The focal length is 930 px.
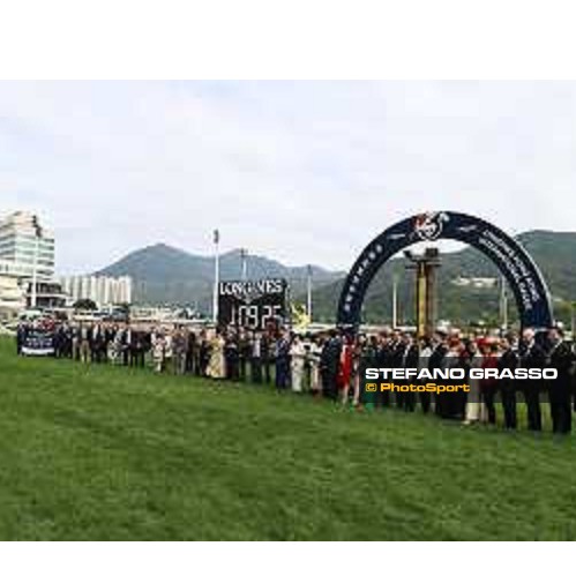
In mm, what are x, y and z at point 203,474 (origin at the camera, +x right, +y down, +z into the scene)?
(-946, 2099, 10423)

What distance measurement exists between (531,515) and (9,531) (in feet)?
15.8

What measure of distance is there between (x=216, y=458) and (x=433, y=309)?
1403cm

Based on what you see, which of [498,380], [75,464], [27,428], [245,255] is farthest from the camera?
[245,255]

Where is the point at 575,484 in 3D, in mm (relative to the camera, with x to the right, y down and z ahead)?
(3289, 2245, 10615)

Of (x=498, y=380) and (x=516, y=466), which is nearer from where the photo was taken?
(x=516, y=466)

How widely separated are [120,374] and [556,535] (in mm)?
18673

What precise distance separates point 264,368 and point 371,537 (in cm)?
1804

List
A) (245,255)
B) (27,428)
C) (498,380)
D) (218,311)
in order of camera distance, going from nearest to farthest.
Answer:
(27,428)
(498,380)
(218,311)
(245,255)

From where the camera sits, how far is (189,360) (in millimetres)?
27493

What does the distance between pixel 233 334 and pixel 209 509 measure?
55.4 feet

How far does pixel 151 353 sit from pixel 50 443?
63.4ft

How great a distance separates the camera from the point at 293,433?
1403 cm

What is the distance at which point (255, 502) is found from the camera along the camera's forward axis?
908cm

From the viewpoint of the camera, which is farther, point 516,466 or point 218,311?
point 218,311

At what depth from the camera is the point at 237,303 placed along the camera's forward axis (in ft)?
89.1

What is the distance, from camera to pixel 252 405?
1772cm

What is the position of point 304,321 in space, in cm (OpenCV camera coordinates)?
(59, 122, 3401)

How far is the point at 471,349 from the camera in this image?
17003 mm

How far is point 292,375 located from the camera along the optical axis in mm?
22206

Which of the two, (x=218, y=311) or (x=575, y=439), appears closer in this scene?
(x=575, y=439)

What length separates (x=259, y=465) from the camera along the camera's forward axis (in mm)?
11140

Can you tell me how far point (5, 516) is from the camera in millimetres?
8107
